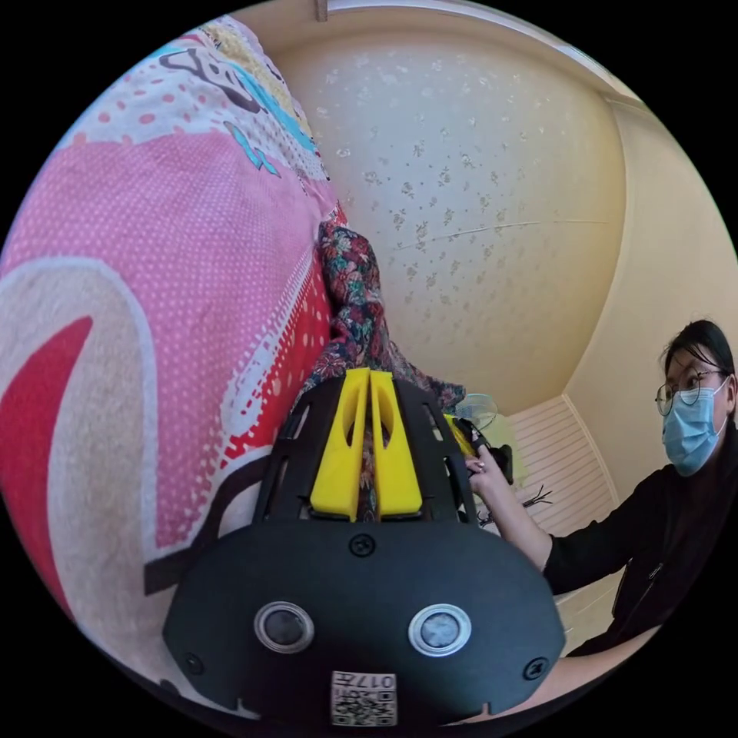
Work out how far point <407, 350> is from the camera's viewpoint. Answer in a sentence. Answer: The distance between the lens and point <407, 350> is 145.5 cm.
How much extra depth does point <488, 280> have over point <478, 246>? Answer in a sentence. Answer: Relative to the camera, point <488, 280> is deeper than point <478, 246> by 16.2 cm.
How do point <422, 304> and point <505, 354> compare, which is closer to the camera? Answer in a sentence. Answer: Of point <422, 304> and point <505, 354>, nearest the camera position is point <422, 304>.
